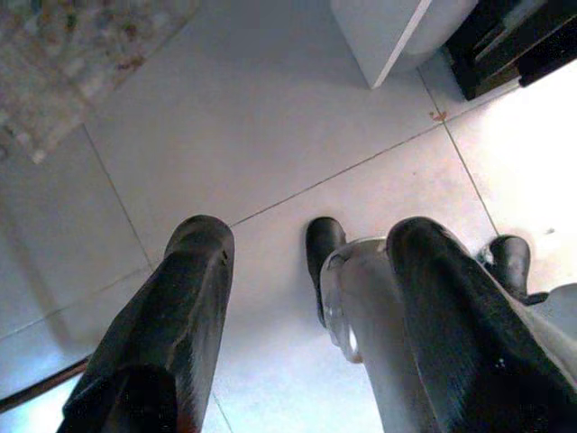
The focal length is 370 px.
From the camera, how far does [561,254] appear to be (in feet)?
1.970

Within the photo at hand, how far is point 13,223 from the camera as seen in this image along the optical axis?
658 millimetres

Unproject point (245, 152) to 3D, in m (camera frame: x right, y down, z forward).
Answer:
(-0.077, -0.106, 0.622)

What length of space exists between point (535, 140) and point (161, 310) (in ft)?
2.290

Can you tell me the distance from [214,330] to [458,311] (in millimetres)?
51

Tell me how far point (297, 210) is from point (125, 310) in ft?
1.828

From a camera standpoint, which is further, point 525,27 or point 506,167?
point 506,167

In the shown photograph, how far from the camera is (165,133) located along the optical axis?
2.077 feet

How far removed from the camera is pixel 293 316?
2.055 feet

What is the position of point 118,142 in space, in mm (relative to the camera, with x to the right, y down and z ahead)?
(-303, -126, 640)

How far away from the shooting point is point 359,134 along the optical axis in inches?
24.05

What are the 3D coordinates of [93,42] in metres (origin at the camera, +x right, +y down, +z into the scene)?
(-0.346, -0.300, 0.636)

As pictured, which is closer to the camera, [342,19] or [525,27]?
[525,27]

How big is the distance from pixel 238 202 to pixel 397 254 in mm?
542

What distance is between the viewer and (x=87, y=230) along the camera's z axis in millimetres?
649

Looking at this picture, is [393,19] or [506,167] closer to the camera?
[393,19]

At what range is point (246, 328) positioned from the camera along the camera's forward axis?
0.633m

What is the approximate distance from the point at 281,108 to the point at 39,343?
23.87 inches

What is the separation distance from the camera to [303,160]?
0.617 metres

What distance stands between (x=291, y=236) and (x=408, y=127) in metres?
0.267

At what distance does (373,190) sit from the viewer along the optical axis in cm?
61.3
